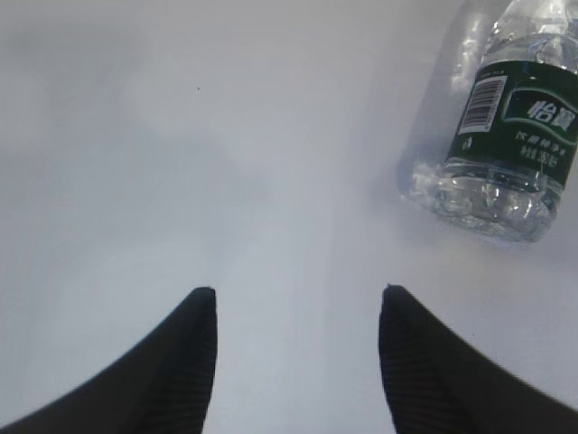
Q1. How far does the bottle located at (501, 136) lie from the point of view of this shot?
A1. 22.3 cm.

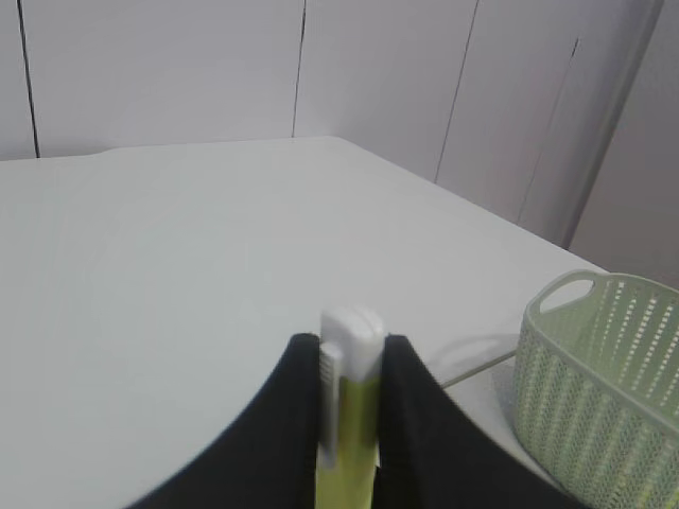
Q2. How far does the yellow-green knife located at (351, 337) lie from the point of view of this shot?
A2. 10.5 cm.

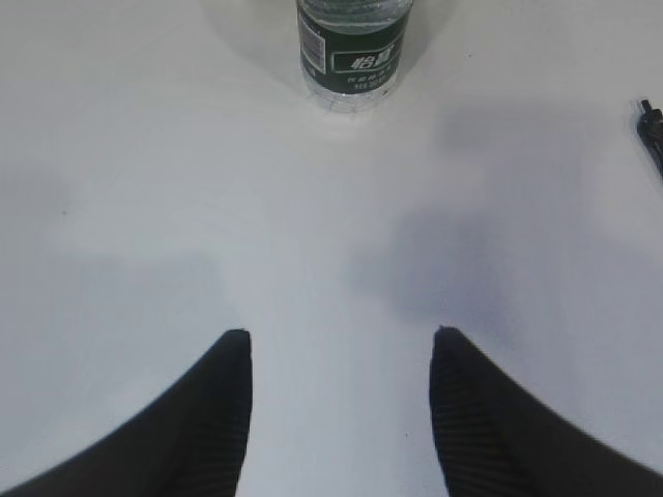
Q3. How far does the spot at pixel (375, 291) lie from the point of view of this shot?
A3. 29.5 cm.

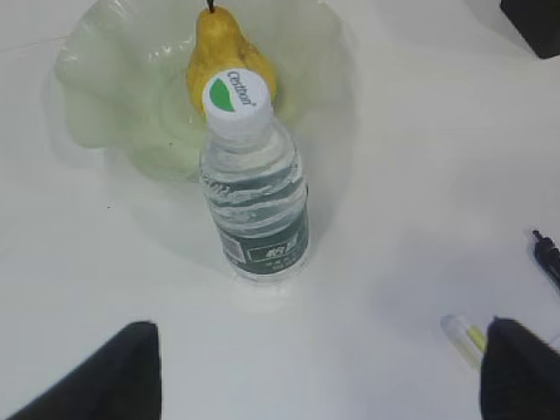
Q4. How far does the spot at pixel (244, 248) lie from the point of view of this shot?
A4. 37.2 cm.

